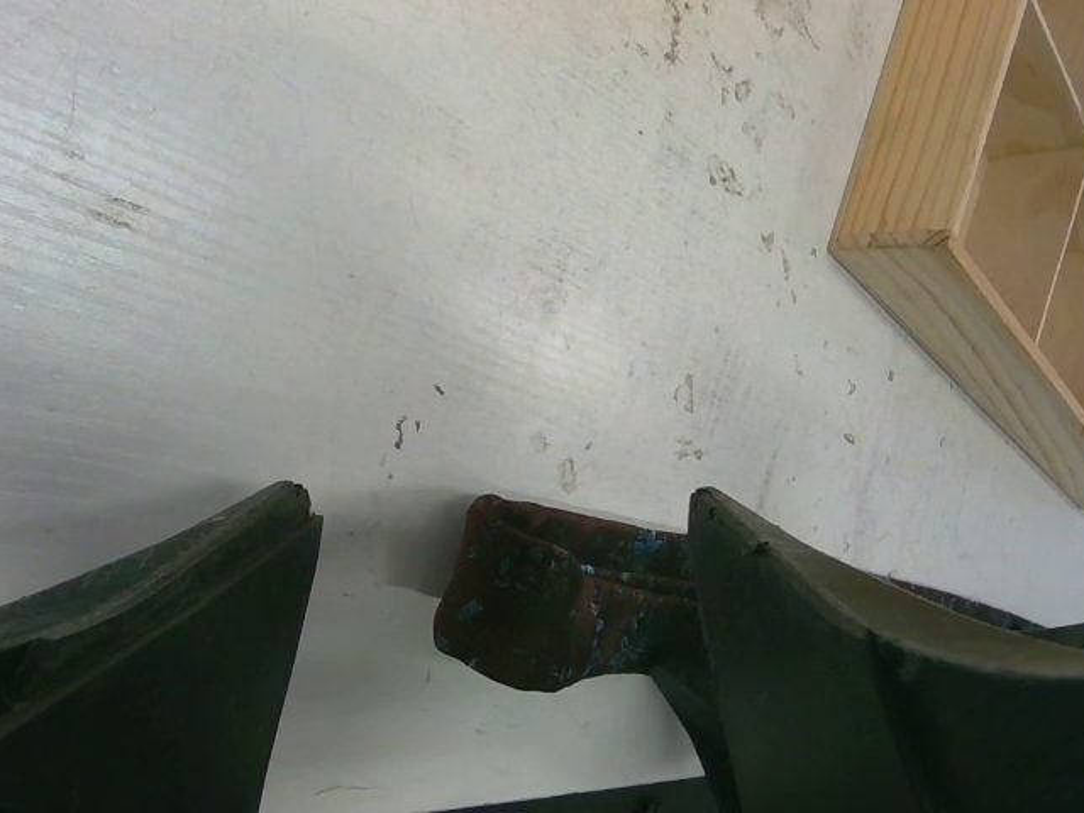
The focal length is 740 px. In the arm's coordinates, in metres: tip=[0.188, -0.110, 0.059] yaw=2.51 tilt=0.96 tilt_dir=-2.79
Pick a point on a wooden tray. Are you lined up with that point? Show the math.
Wooden tray: at (1037, 92)
Where the gripper would land if it went straight down: (374, 457)
Gap right in the image: about 0.313 m
Gap up in the image: about 0.141 m
Image right, in the arm's axes = (cos(yaw), sin(yaw)) = (cos(2.51), sin(2.51)) = (-0.807, 0.590)
Image up, in the arm's axes = (-sin(yaw), cos(yaw)) = (-0.590, -0.807)
Move = gap right * image right + gap up * image up = 0.313 * (-0.807, 0.590) + 0.141 * (-0.590, -0.807) = (-0.336, 0.071) m
Target = tip + move = (0.188, -0.110) + (-0.336, 0.071) = (-0.148, -0.039) m
Length of the move = sqrt((-0.336)^2 + 0.071^2) = 0.343 m
Lined up (within 0.02 m)? 0.343 >= 0.02, so no
